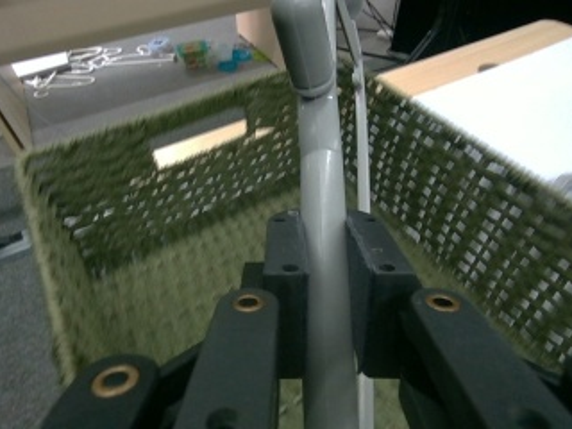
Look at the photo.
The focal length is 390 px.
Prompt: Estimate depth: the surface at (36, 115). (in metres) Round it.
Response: Close to 1.66 metres.

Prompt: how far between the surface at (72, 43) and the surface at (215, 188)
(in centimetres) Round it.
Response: Just about 135 centimetres.

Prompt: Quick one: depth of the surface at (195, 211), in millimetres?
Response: Maybe 351 millimetres.

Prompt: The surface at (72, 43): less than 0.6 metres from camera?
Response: No

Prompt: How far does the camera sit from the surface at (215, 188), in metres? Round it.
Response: 0.35 metres, roughly.

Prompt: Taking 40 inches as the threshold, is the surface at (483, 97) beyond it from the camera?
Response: No

